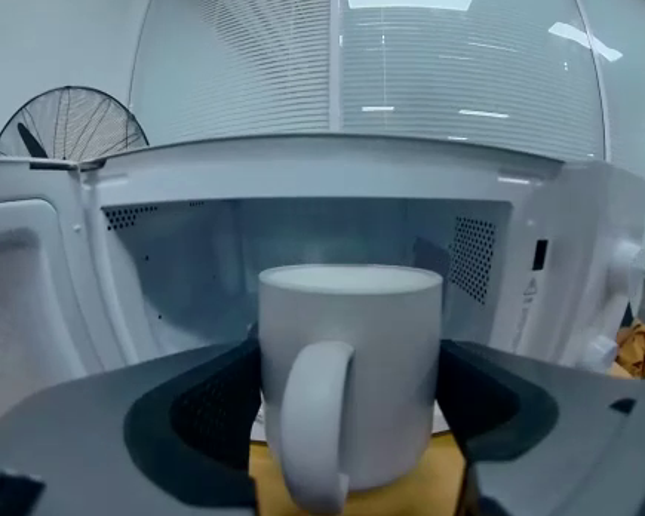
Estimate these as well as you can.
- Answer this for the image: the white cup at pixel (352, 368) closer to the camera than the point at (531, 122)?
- yes
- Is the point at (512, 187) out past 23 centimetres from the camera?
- no
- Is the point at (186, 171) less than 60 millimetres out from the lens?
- no
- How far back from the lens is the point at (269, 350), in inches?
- approximately 3.9 inches
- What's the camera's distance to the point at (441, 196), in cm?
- approximately 10.8 centimetres
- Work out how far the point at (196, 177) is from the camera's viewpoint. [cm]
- approximately 11.2 centimetres
